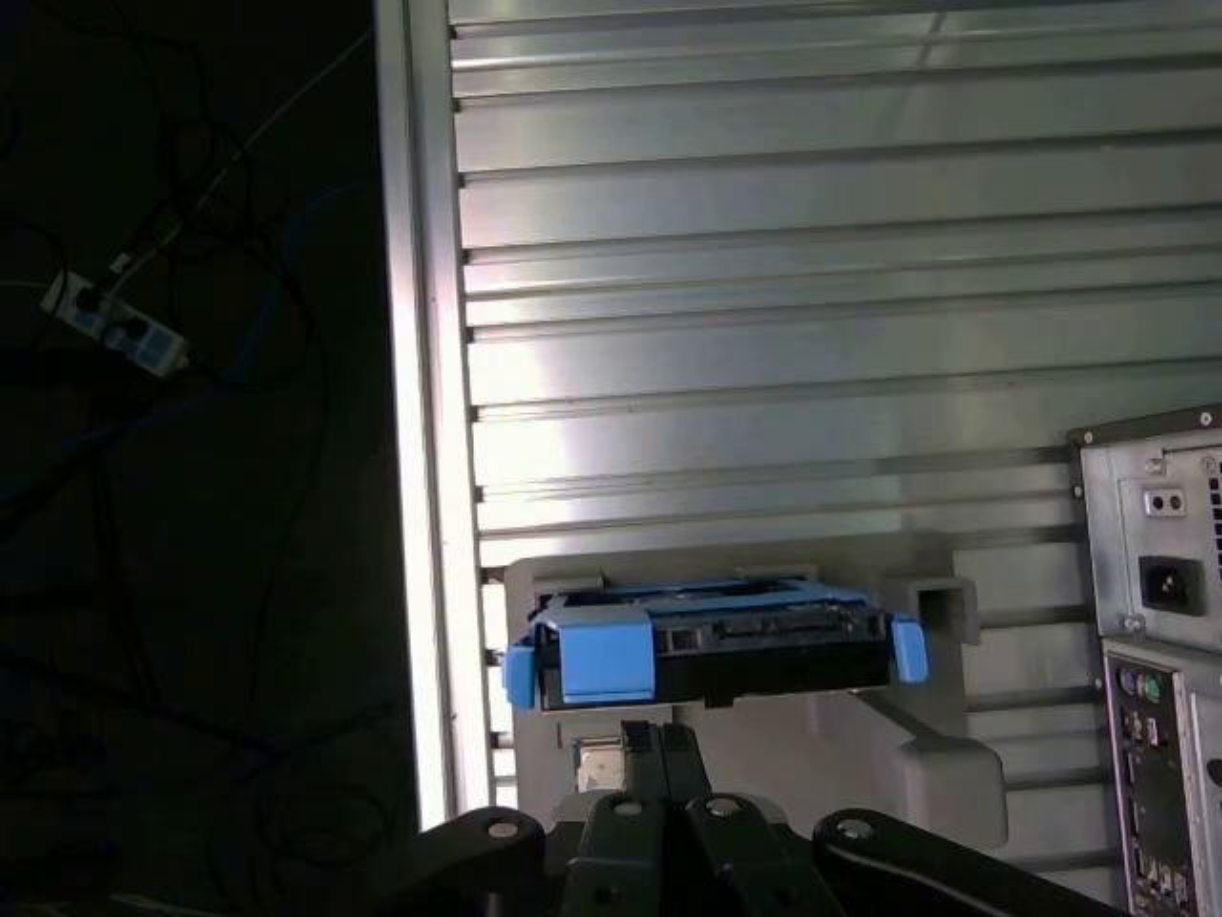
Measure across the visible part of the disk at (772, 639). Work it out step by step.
Actual span ≈ 11.2 cm
Opposite edges: (507, 654), (919, 631)
Apparent span = sqrt((919 - 507)^2 + (654 - 631)^2) = 413 px
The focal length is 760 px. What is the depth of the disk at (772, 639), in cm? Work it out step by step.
Depth = focal length * actual span / apparent span = 760 * 11.2 / 413 = 20.6 cm
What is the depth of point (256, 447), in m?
1.192
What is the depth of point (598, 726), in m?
0.348
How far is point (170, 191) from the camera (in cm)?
121.3
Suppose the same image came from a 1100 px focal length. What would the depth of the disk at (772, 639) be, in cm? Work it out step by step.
Depth = focal length * actual span / apparent span = 1100 * 11.2 / 413 = 29.8 cm
